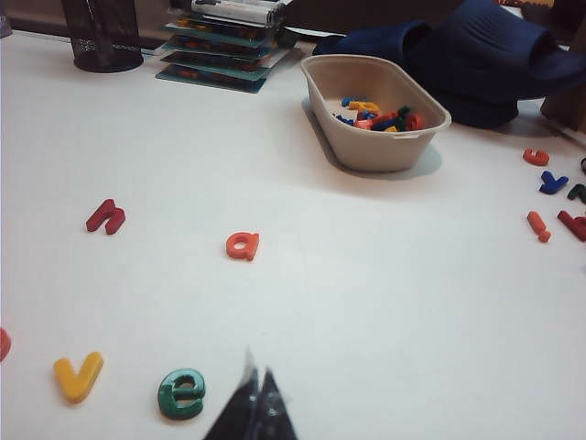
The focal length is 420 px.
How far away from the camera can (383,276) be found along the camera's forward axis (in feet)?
0.92

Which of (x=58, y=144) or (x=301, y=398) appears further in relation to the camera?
(x=58, y=144)

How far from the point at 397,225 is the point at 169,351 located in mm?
190

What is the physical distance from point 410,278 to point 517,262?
0.09 metres

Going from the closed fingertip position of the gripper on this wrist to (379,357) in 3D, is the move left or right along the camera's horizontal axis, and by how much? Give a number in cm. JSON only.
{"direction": "right", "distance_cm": 5.4}

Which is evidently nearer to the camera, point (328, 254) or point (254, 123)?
point (328, 254)

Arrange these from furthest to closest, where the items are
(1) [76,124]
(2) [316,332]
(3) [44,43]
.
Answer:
(3) [44,43], (1) [76,124], (2) [316,332]

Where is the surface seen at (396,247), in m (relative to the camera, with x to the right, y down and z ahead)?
(0.072, 0.021, 0.304)

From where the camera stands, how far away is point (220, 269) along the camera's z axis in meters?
0.27

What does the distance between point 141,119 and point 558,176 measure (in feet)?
1.36

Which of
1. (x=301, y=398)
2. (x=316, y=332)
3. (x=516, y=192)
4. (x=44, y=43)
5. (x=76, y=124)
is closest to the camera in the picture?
(x=301, y=398)

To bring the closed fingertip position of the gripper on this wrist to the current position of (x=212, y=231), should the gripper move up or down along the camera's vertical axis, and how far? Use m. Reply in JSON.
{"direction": "up", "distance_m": 0.028}

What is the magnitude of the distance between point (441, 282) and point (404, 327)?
0.166 feet

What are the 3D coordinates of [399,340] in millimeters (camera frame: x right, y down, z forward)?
(59, 70, 242)

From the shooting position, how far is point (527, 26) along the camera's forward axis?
0.44 metres

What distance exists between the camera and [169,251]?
0.931 ft

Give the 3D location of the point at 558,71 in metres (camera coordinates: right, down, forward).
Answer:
(0.263, -0.148, 0.421)

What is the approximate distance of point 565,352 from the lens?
244 mm

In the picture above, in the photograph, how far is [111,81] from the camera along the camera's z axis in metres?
0.50

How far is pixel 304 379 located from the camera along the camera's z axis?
0.714 feet

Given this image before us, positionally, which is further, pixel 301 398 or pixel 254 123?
pixel 254 123

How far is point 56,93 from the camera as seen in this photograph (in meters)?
0.46

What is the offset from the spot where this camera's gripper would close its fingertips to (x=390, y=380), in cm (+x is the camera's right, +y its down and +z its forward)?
(5.8, 4.8, 12.5)

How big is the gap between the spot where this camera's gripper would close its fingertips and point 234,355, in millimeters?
137

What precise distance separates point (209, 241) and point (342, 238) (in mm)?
97

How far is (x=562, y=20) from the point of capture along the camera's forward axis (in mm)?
861

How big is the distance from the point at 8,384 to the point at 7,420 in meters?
0.02
